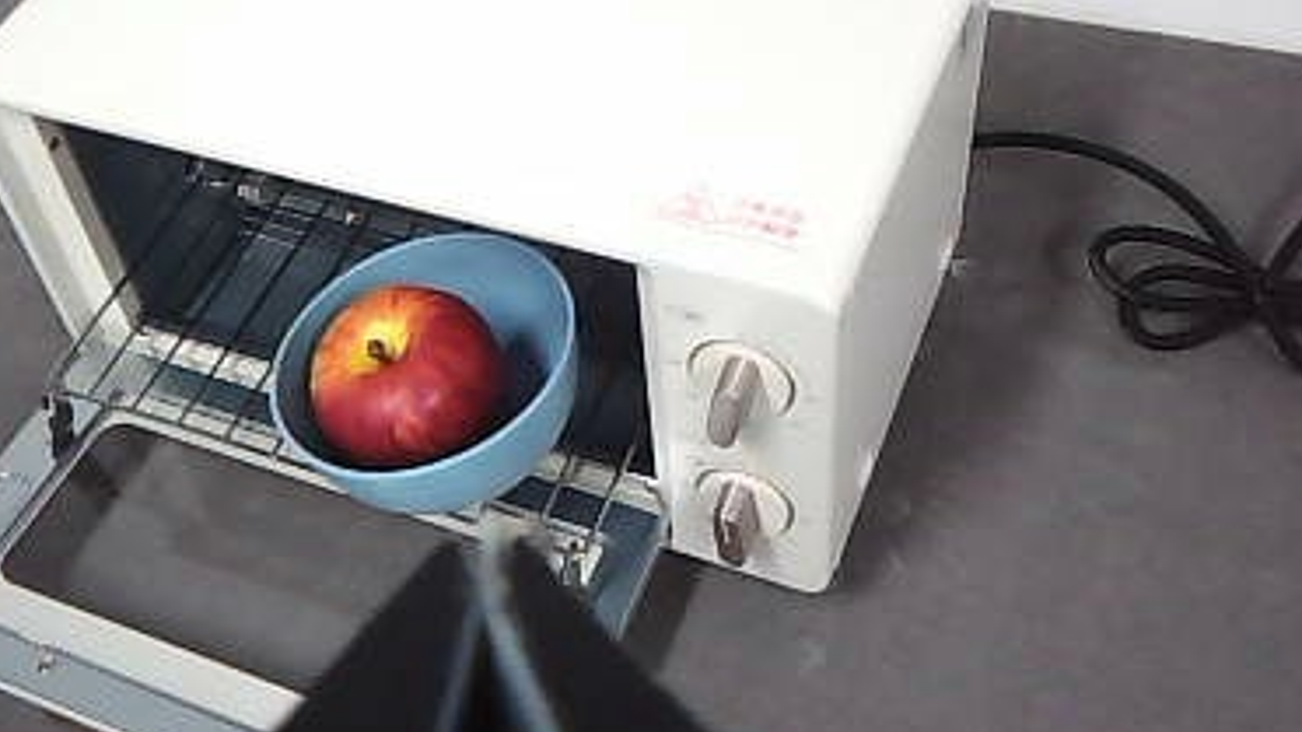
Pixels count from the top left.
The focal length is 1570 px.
[request] If the robot grabbed at the view's centre and missed the apple, which way should the next attempt move, left or right?
[reply] left
[request] Is the apple lost if only the left half of the frame is kept?
[reply] no
